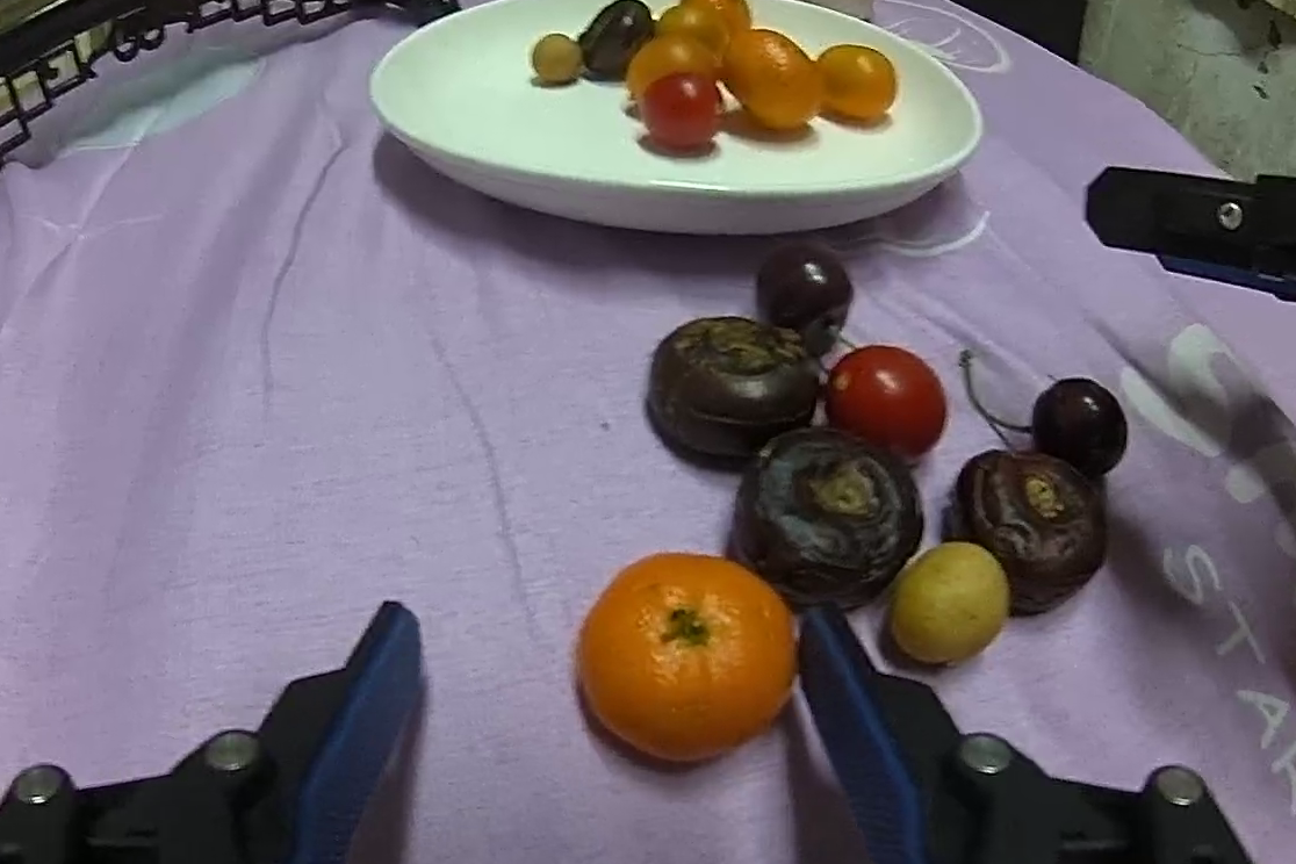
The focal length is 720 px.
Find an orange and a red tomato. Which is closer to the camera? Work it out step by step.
Orange: at (686, 646), depth: about 11.0 cm
Red tomato: at (886, 395), depth: about 15.4 cm
Comparison: 11.0 < 15.4
Closer: orange
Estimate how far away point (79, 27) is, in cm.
28.7
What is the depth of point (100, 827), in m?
0.06
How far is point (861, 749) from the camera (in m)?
0.09
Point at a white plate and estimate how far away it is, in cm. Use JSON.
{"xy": [454, 91], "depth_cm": 29.3}
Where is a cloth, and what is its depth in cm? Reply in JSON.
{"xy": [229, 379], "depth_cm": 18.6}
